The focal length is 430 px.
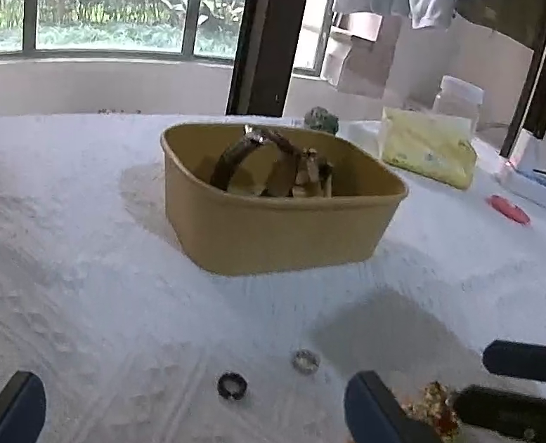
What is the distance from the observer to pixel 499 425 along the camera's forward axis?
0.492ft

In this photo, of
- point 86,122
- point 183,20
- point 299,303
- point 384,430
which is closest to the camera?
point 384,430

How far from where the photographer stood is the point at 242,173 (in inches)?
13.52

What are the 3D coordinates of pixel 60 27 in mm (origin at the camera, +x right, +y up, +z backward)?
(-922, 917, -1660)

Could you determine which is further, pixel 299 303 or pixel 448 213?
pixel 448 213

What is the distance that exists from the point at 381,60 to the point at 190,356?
94.17 inches

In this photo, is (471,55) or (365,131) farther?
(471,55)

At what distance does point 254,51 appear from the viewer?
0.634 meters

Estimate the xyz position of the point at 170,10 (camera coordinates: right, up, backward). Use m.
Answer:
(-0.444, 1.017, -1.849)

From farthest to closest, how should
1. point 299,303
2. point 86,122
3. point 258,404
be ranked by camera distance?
1. point 86,122
2. point 299,303
3. point 258,404

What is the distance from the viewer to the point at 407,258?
1.073 feet

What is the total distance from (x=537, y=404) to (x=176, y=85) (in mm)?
1990

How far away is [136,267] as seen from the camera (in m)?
0.241

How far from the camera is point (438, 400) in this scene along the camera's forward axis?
0.618ft

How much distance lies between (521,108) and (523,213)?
758 mm

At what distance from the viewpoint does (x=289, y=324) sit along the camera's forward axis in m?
0.233

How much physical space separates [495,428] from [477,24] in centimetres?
220.2

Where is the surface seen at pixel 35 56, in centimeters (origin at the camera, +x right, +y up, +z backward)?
(-102.3, 77.5, -162.9)

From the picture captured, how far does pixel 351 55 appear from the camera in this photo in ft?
7.195

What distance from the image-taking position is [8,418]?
0.250ft

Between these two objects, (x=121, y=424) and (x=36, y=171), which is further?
(x=36, y=171)

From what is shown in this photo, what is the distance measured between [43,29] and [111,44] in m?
0.332
